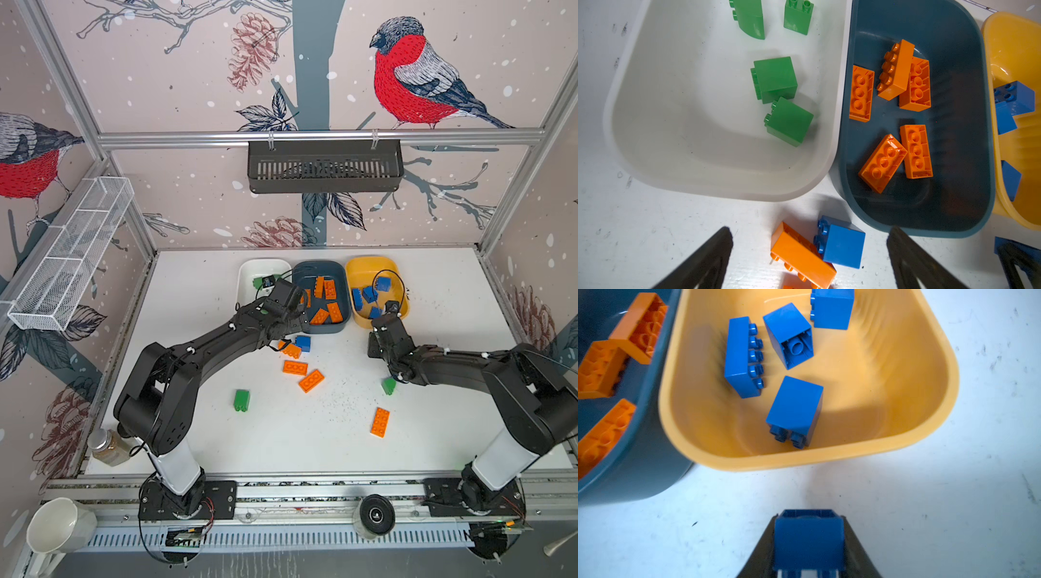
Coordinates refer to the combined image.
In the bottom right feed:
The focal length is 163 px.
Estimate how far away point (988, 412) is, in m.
0.15
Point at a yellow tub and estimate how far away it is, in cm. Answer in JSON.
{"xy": [841, 455], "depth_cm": 7.2}
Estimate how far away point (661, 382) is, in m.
0.10
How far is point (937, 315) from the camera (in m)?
0.19
